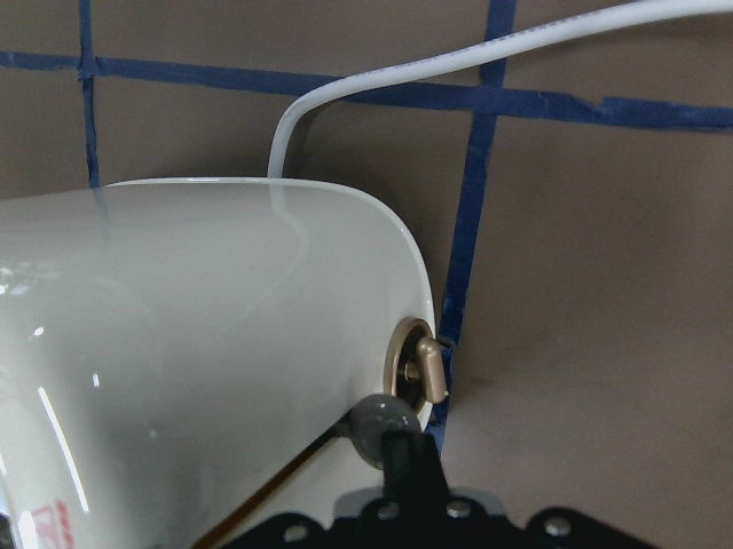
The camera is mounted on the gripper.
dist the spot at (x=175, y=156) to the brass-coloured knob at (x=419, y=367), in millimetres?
187 millimetres

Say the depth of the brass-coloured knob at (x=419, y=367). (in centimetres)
19.5 centimetres

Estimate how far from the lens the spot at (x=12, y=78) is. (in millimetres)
346 millimetres

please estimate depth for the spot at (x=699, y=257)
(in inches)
7.3 inches

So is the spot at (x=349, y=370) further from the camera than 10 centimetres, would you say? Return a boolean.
true

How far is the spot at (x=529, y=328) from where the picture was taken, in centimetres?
22.0 centimetres

